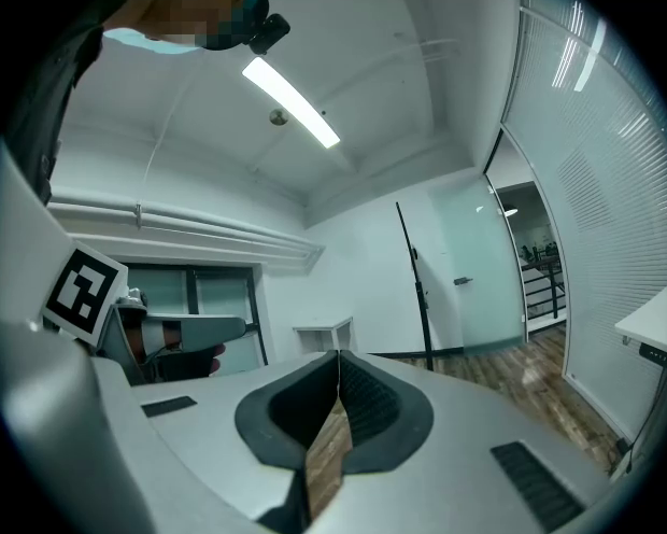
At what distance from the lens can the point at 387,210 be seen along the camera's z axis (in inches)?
97.73

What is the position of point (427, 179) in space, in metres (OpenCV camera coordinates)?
(1.495, -1.411, 2.203)

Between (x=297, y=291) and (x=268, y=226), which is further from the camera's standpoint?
(x=297, y=291)

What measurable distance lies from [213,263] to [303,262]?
66.60 inches

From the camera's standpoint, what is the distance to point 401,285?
2320 millimetres

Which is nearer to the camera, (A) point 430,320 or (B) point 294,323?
(A) point 430,320

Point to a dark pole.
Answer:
(425, 320)

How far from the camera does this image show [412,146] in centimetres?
233.0

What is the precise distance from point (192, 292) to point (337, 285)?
7.330ft

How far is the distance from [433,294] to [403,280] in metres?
0.469

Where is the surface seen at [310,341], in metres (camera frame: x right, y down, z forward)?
(-0.438, 1.403, 2.875)

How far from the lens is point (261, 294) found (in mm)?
2353

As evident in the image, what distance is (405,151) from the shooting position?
7.873ft

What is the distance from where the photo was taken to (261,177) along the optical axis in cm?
258.6

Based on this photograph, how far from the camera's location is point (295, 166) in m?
2.606

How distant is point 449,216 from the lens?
6.521 ft

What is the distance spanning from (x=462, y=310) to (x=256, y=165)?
12.413 feet

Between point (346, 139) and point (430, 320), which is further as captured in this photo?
point (346, 139)
